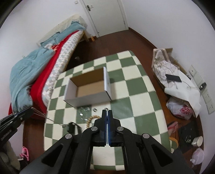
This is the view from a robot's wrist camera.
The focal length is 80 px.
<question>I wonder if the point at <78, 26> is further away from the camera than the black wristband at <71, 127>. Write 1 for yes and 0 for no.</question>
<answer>1</answer>
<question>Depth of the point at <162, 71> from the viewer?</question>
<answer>Approximately 55 cm</answer>
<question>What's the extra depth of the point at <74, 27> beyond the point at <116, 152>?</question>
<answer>Approximately 113 cm</answer>
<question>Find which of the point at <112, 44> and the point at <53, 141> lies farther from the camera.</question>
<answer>The point at <112, 44></answer>
